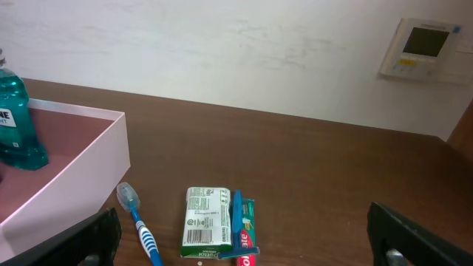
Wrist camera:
Operator: The blue toothbrush at x=127, y=196, relative to the gripper: left side or right side? Tell me briefly.
Robot: The answer is left.
Operator: How far are the gripper fingertips from the toothpaste tube at x=248, y=218? Tell me briefly.
Robot: That's about 0.210 meters.
Operator: Advance the TCP 0.4 meters along its approach direction: would it remain short of the blue toothbrush at x=127, y=196? Answer yes or no.
Robot: No.
